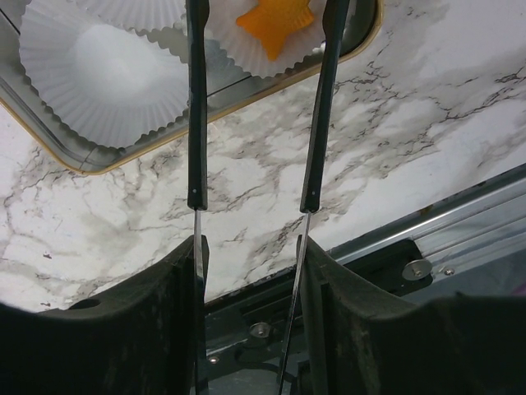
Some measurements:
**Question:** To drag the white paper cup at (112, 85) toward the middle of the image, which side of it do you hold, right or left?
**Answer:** right

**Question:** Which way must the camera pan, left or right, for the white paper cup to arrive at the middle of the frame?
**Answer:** left

